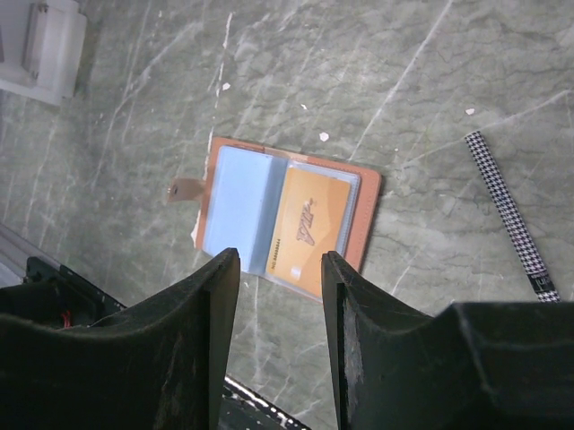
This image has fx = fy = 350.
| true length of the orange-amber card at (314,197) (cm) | 8.5 |
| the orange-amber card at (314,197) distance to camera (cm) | 25.4 |
